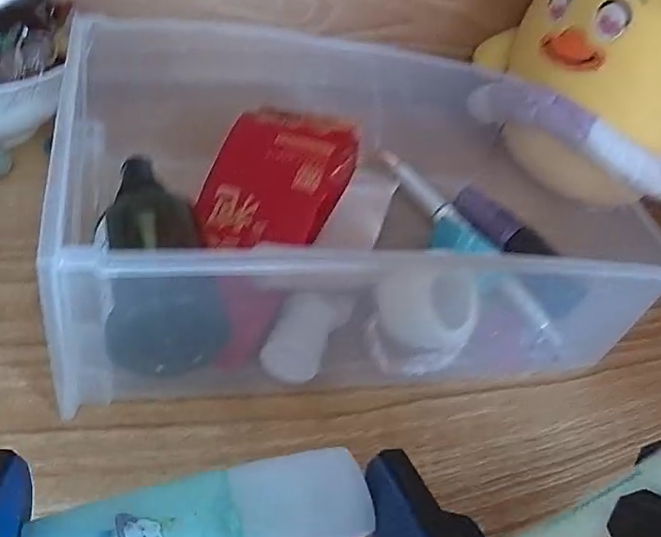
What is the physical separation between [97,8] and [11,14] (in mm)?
71

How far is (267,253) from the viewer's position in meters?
0.153

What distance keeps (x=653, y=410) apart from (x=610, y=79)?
0.190m

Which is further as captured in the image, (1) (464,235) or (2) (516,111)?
(2) (516,111)

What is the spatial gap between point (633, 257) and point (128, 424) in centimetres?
23.8

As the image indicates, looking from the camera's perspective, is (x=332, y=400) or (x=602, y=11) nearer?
(x=332, y=400)

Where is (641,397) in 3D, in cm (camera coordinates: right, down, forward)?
(17.3, 6.4, 27.6)

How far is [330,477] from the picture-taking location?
114 millimetres

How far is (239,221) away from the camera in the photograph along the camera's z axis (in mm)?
238

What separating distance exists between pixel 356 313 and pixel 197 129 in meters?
0.158

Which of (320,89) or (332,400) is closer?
(332,400)

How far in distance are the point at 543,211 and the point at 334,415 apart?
188mm

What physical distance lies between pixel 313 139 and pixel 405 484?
17.9cm

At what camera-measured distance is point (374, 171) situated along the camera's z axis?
0.325m

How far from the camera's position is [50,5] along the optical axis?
27.3 centimetres

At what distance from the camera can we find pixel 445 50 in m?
0.421

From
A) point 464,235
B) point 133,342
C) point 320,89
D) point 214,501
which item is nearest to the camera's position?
point 214,501

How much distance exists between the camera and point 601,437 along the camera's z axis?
24.7 cm

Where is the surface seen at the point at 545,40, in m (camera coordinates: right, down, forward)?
(0.149, -0.150, 0.347)

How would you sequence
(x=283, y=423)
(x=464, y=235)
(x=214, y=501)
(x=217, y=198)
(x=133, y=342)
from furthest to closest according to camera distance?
(x=464, y=235) > (x=217, y=198) > (x=283, y=423) > (x=133, y=342) > (x=214, y=501)

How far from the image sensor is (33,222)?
0.239 meters

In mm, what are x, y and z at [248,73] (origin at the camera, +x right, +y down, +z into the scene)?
(-38, -99, 277)

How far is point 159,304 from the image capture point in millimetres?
152
